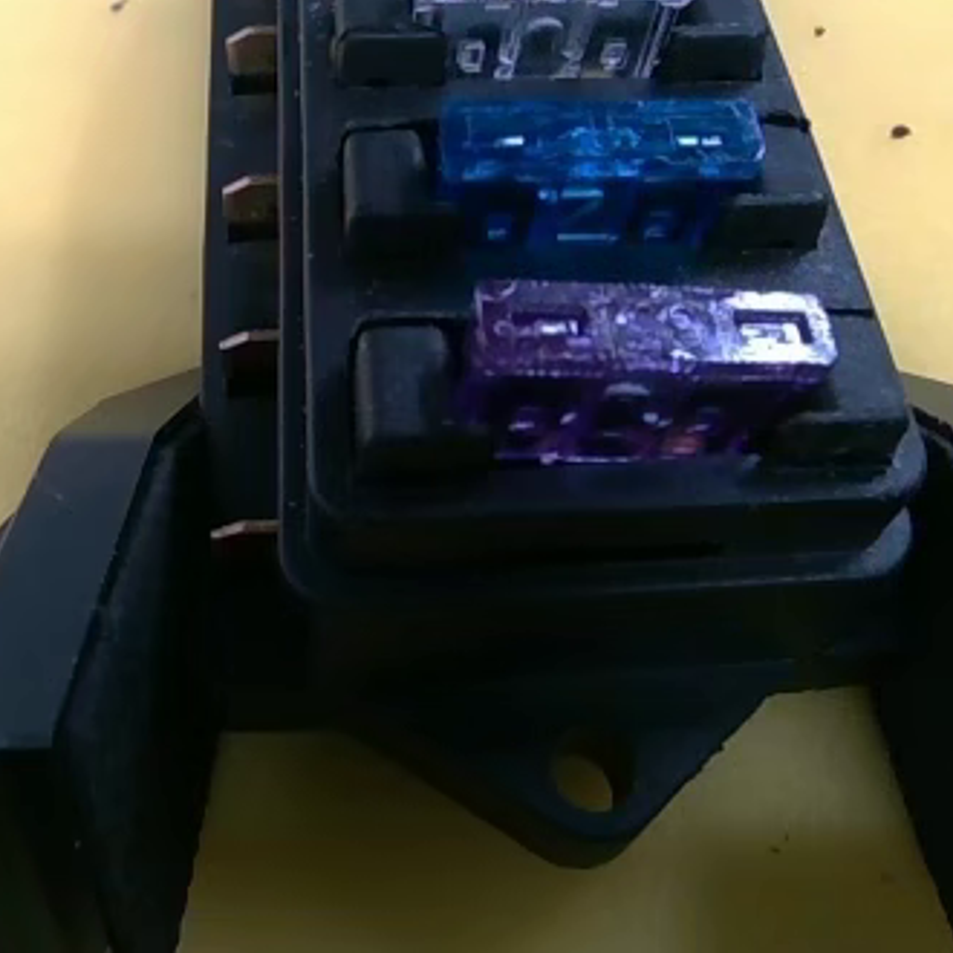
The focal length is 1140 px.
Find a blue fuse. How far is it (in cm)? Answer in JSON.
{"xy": [538, 171], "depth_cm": 7.2}
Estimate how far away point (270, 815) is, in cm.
8.3
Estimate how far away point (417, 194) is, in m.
0.076
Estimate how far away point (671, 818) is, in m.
0.083
